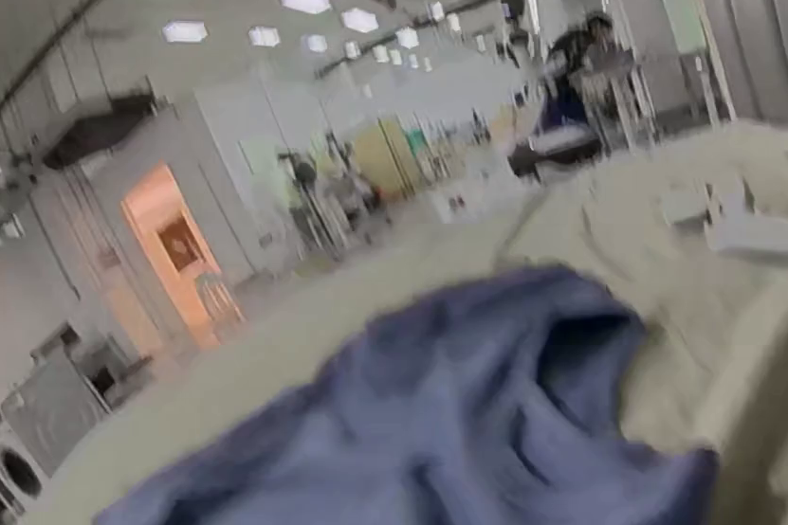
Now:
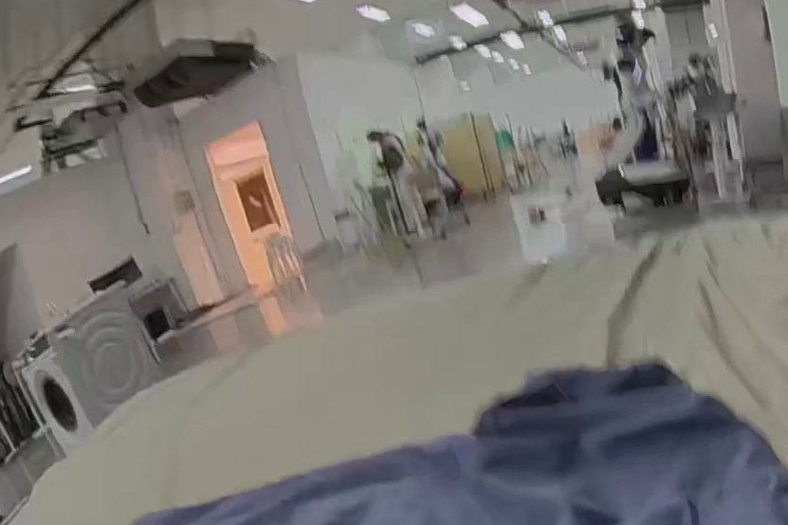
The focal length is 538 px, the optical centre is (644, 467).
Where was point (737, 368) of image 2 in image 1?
[606, 257]
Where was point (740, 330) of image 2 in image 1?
[610, 228]
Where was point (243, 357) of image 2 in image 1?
[186, 373]
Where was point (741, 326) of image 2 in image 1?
[611, 226]
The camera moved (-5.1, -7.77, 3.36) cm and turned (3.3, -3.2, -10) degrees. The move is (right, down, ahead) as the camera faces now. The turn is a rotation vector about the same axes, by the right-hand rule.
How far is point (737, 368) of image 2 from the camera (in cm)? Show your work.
Same point in image 1: (606, 257)
Lens distortion: too large to triangulate
Estimated depth ≈ 40.5 cm
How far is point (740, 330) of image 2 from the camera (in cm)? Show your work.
Same point in image 1: (610, 228)
Lens distortion: too large to triangulate
Estimated depth ≈ 45.3 cm
